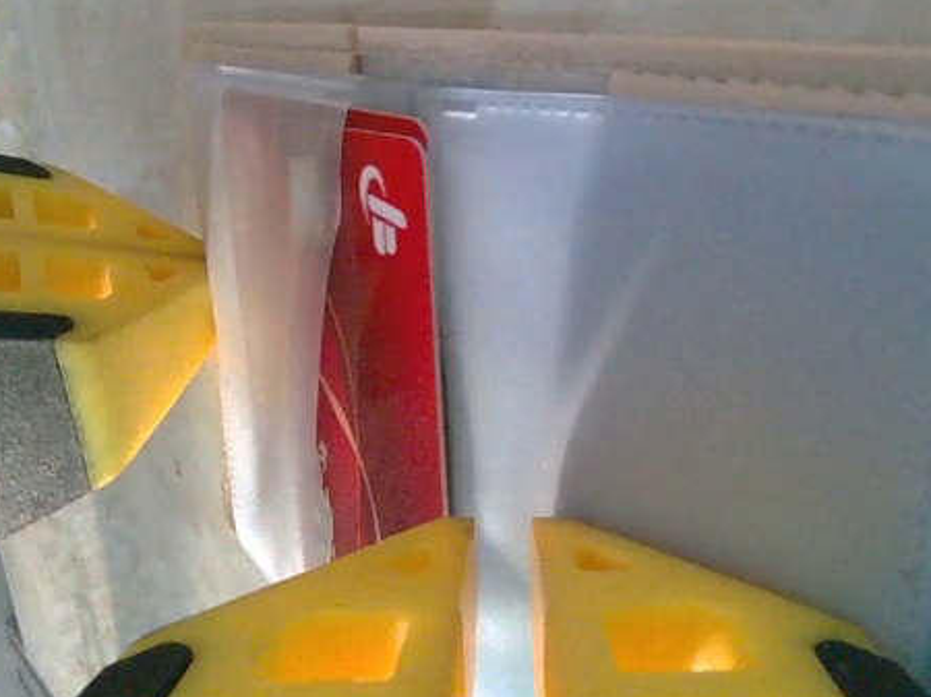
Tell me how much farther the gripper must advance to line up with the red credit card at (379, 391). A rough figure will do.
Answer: Close to 0.03 m.
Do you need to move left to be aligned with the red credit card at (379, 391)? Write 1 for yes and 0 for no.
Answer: 1
